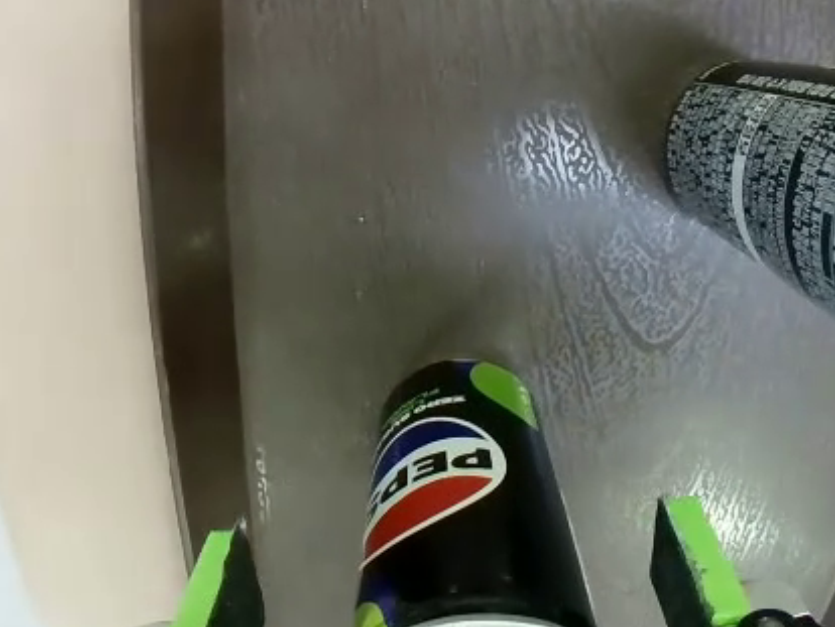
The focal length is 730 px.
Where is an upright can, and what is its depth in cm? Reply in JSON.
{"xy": [462, 553], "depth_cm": 13.6}
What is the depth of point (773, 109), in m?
0.139
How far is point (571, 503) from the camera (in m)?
0.250
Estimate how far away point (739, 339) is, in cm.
22.6
